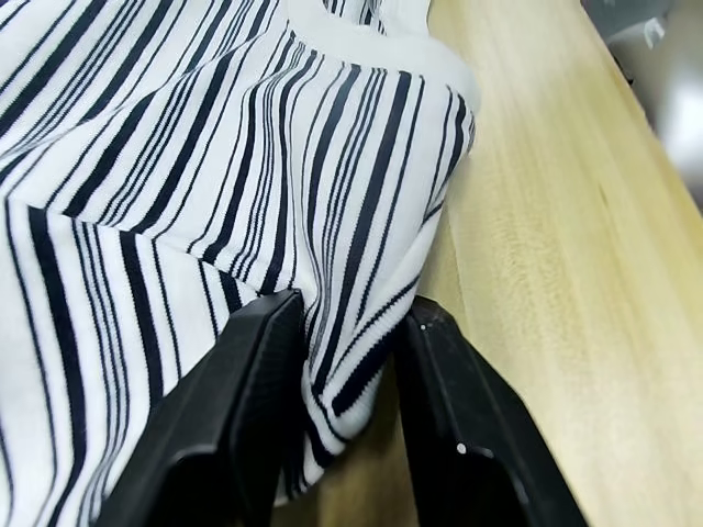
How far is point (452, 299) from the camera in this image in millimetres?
102

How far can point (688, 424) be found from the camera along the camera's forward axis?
0.09 meters

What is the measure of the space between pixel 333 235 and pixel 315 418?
4.7 centimetres

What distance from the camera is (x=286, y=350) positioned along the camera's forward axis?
2.76 inches

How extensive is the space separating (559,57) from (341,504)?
211mm

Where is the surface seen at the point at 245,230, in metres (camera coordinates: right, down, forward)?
(-0.034, -0.016, 0.103)

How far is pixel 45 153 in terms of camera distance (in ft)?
0.35

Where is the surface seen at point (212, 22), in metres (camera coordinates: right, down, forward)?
(-0.066, -0.121, 0.154)

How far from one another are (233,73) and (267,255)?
0.09 metres

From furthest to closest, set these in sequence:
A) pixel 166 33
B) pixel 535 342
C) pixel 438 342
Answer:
pixel 166 33 > pixel 535 342 > pixel 438 342

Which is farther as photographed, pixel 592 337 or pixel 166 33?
pixel 166 33

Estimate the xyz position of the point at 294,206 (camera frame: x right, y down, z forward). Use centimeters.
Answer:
(-1.8, -2.3, 10.2)

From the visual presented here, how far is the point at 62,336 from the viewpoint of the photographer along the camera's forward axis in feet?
0.28

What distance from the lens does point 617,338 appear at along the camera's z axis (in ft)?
0.34

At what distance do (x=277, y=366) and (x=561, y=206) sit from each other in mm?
118

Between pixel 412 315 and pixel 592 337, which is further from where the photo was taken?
pixel 592 337

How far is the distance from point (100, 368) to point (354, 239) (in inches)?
2.79

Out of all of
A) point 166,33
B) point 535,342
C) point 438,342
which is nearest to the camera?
point 438,342

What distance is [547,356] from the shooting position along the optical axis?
0.10m

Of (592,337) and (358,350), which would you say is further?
(592,337)

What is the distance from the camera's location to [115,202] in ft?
0.33

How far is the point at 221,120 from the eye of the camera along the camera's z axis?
0.404 ft

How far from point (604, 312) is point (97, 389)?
0.473 ft
